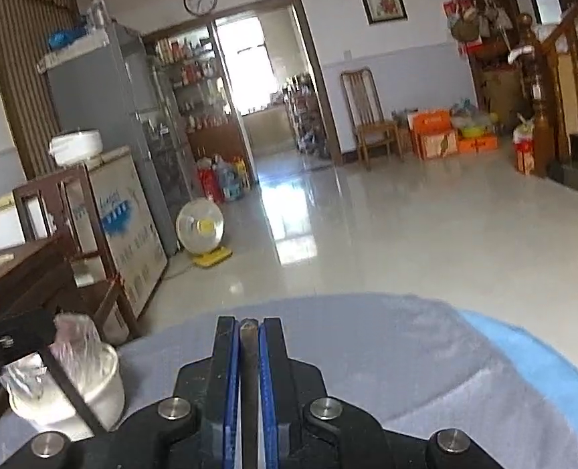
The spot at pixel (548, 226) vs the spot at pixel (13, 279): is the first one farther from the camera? Yes
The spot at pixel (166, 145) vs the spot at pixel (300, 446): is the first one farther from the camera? Yes
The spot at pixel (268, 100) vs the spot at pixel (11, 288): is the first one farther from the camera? Yes
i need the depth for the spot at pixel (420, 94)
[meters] 4.37 m
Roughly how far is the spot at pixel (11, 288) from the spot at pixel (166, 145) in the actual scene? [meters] 2.73 m
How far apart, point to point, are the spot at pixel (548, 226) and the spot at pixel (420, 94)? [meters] 2.82 m
